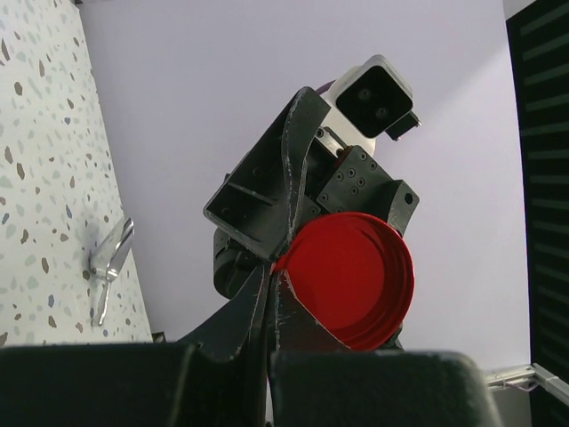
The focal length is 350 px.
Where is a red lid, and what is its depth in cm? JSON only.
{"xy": [348, 262], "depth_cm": 15.4}
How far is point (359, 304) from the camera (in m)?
0.159
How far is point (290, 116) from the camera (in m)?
0.200
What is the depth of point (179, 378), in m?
0.037
